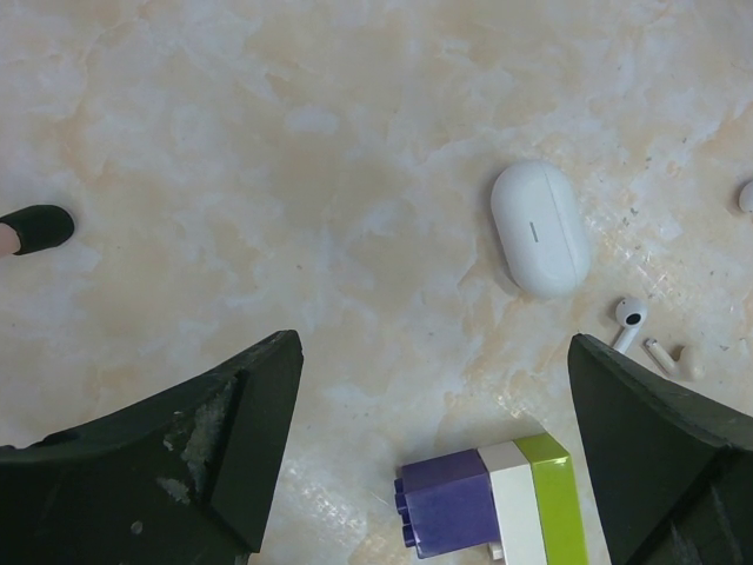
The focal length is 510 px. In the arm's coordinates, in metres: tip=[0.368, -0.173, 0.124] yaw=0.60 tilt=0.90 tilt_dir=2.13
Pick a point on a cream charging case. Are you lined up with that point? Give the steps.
Cream charging case: pixel (534, 208)
Spot straight below the gripper: (419, 326)
Error right in the picture ~ 0.052 m
Error up in the picture ~ 0.057 m
Picture right, in the arm's axes = (cos(yaw), sin(yaw)) = (cos(0.60), sin(0.60)) = (0.825, 0.565)
Picture up, in the arm's axes = (-sin(yaw), cos(yaw)) = (-0.565, 0.825)
Move = error right * picture right + error up * picture up = 0.052 * (0.825, 0.565) + 0.057 * (-0.565, 0.825) = (0.011, 0.076) m
New position = tip + move = (0.368, -0.173) + (0.011, 0.076) = (0.379, -0.097) m
Distance to move = sqrt(0.011**2 + 0.076**2) = 0.077 m
Lined up (within 0.02 m)? 0.077 >= 0.02, so no
